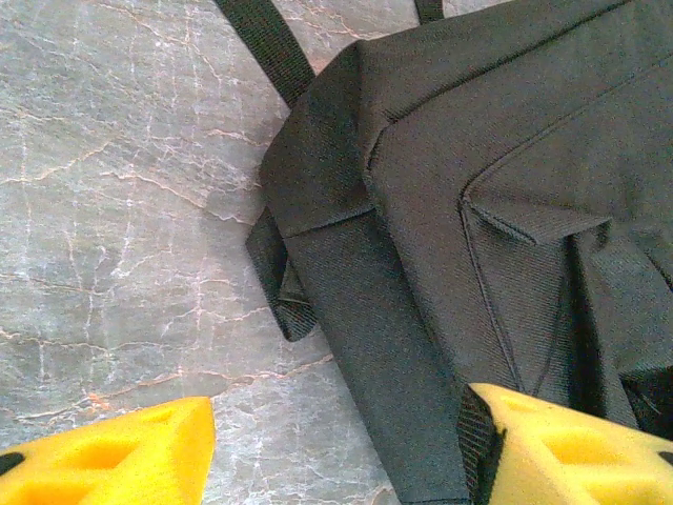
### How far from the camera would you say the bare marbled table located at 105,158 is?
18.2 cm.

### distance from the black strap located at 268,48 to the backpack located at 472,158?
13.6 cm.

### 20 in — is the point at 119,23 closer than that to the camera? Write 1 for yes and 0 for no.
1

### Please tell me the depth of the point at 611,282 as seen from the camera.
16.5 cm.

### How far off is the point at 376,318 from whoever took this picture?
18.4 cm.

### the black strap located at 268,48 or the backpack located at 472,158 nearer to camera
The backpack.

